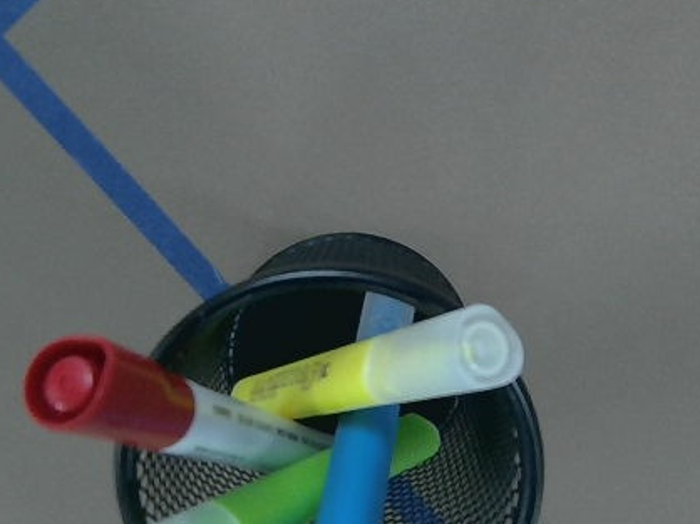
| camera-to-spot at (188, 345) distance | 6.5 in |
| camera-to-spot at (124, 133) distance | 9.8 in |
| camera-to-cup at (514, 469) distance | 6.6 in |
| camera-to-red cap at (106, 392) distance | 4.9 in |
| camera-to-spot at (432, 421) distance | 9.9 in |
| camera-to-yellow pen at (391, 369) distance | 6.2 in |
